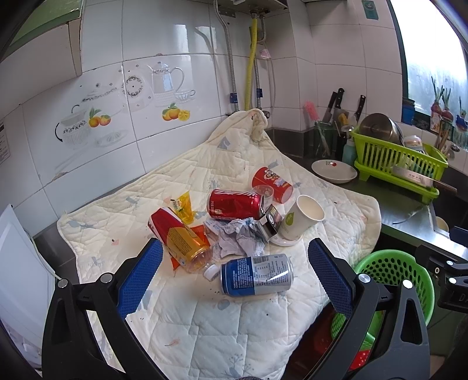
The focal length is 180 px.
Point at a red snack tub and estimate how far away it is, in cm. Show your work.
Pixel: (273, 184)
Edge pixels: (254, 174), (290, 195)
Size in pixels = √((290 − 254)² + (195 − 174)²) = 42 px
Real size ≈ 12.0 cm
Depth = focal length × real size / size in pixels = 180 × 12.0 / 42 = 51.4 cm
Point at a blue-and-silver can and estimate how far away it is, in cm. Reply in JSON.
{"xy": [256, 275], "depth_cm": 25.3}
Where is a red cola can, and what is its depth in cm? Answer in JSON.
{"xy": [234, 204], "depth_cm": 35.9}
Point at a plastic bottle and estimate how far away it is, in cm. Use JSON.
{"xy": [180, 240], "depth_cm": 31.6}
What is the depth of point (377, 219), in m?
0.37
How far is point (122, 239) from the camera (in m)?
0.41
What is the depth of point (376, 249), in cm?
39.4
